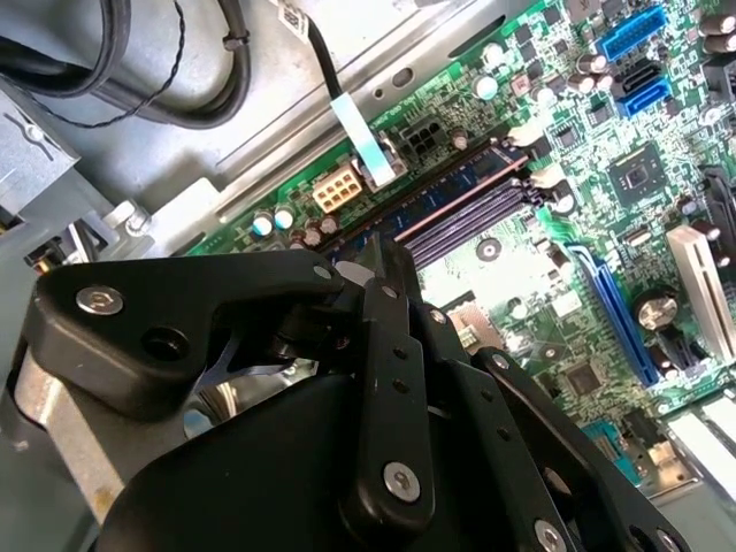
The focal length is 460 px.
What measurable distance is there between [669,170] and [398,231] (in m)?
0.13

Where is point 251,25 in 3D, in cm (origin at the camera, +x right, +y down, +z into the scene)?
(-4.5, -9.8, 17.7)

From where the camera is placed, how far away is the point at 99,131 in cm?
19.2

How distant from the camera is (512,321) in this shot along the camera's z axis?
23.5cm

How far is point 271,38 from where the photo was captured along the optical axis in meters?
0.18

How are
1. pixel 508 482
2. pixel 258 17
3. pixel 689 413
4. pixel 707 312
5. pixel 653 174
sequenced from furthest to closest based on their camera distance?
pixel 689 413 > pixel 707 312 > pixel 653 174 > pixel 258 17 > pixel 508 482

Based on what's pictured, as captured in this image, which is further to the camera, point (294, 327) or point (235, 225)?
point (235, 225)

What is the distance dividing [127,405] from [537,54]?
7.21 inches

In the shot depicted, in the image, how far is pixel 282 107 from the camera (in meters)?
0.19

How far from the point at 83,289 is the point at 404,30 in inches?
6.34

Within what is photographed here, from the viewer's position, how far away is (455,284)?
22.2 centimetres

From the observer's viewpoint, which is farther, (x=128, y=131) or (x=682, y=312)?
(x=682, y=312)

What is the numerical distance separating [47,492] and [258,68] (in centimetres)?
21.5

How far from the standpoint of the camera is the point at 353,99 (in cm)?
18.8

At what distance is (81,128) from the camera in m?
0.19

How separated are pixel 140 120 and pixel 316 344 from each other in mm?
141

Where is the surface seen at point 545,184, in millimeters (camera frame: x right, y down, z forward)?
(72, -36, 181)

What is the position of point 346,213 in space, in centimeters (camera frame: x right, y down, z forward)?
(-0.9, -2.7, 19.8)

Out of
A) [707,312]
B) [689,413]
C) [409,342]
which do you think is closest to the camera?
[409,342]

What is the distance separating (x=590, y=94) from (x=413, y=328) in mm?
134

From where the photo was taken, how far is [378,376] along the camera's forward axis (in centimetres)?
8.3

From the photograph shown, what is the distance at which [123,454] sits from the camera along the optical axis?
0.205 ft

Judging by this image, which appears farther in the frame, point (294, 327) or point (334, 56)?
point (334, 56)
